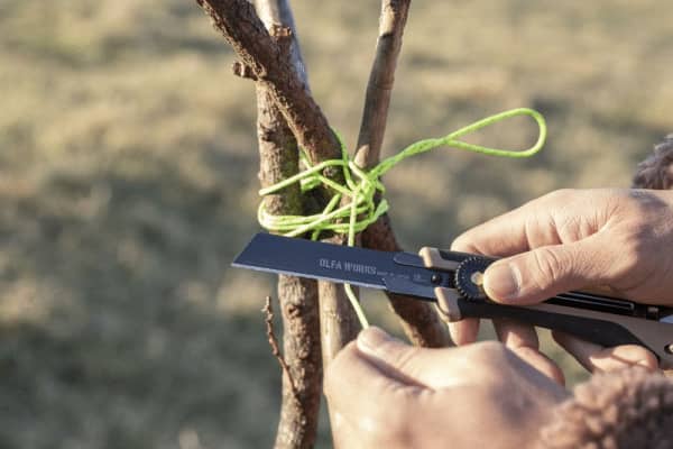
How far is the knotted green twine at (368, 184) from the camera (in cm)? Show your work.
Opposite edges: (256, 210), (543, 146)
Actual size ≈ 13.1 cm
Apparent size = √((543 - 256)² + (210 - 146)²) = 294 px
Focal length ≈ 1250 px
Depth = focal length × actual size / apparent size = 1250 × 13.1 / 294 = 55.7 cm
